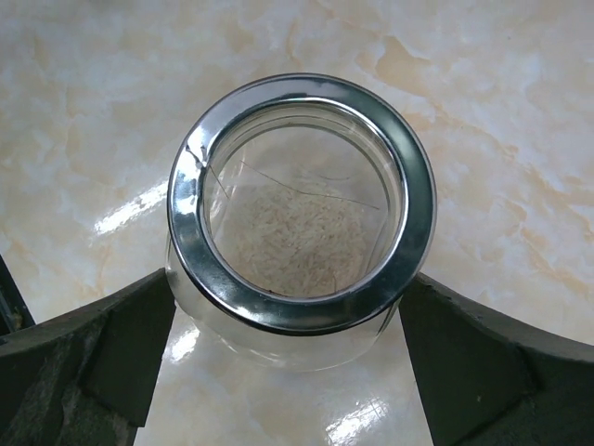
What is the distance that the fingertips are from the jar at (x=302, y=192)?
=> 5.4 centimeters from the fingertips.
